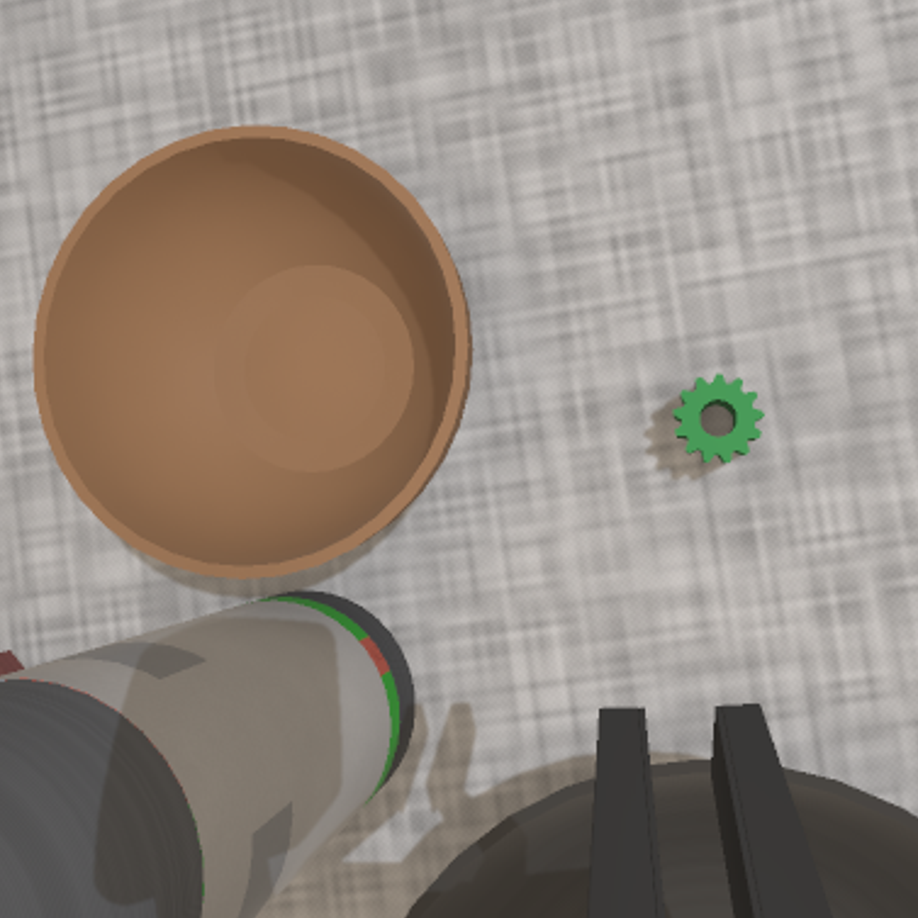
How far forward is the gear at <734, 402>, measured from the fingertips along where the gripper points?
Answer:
141 mm along the approach axis.
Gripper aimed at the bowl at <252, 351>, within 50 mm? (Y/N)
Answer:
N.
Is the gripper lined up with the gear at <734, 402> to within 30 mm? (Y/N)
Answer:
N.
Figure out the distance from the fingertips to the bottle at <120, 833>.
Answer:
It measures 86 mm.
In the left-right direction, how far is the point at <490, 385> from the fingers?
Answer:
33 mm to the left, approximately.
